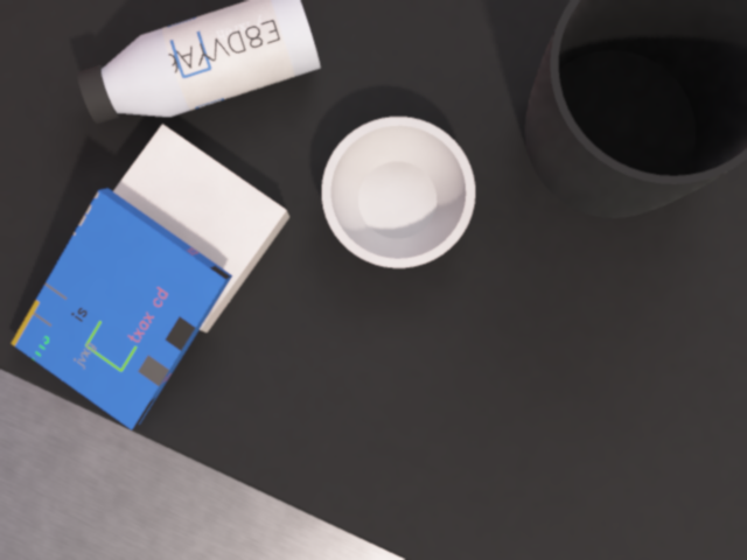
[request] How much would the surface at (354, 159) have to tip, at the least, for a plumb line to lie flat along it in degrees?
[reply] 31°.
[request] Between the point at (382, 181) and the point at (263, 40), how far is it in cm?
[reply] 10.3 cm.
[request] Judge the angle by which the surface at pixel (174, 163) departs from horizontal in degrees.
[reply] 0°.
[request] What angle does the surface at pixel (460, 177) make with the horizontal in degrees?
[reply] 66°.
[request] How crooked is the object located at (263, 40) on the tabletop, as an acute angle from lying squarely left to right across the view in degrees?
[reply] 18°.
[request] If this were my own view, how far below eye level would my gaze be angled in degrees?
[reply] 84°.
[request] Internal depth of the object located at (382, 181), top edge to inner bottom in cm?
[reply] 2.5 cm.
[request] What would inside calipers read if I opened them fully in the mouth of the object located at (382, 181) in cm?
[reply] 7.4 cm.
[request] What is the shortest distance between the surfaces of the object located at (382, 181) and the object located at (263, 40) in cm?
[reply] 4.3 cm.
